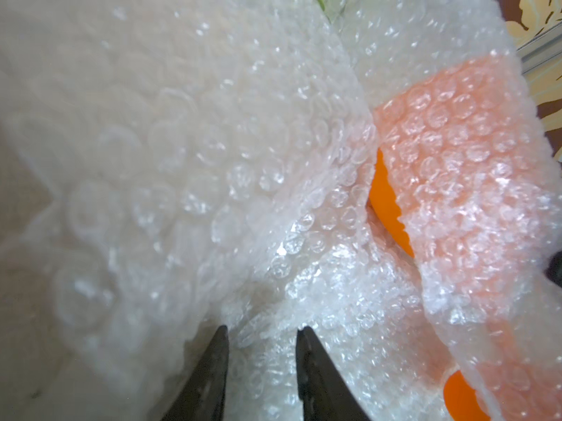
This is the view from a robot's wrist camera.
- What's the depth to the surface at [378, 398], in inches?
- 5.2 inches.
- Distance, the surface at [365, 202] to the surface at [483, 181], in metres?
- 0.051 metres.
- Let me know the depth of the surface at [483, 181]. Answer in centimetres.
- 11.7 centimetres.
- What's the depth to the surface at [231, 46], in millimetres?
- 80 millimetres.
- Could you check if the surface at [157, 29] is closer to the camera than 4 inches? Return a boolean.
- True
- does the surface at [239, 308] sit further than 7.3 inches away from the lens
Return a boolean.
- False
